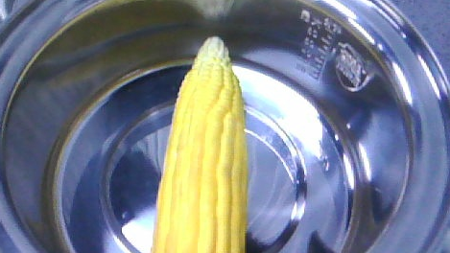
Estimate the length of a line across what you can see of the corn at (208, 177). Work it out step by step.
True size ≈ 4.7 cm
Opposite edges: (162, 176), (246, 179)
Size in pixels = √((246 − 162)² + (179 − 176)²) = 84 px
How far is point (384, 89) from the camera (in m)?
0.25
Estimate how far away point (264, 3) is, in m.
0.28
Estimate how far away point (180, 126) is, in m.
0.28
